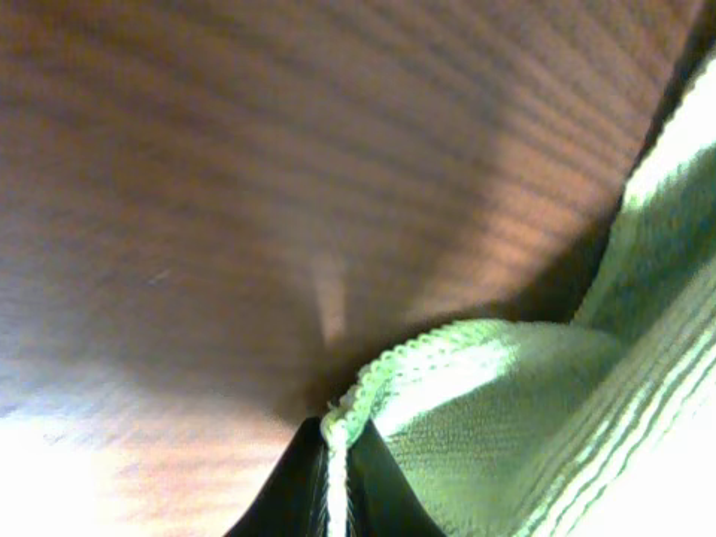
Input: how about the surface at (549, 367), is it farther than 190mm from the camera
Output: no
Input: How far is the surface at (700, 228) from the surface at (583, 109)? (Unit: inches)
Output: 1.7in
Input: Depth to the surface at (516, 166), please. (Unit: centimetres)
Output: 7.8cm
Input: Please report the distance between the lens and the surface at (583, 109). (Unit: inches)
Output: 3.0in
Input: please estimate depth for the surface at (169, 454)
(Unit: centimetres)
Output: 8.4cm
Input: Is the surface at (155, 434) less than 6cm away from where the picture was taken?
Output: no
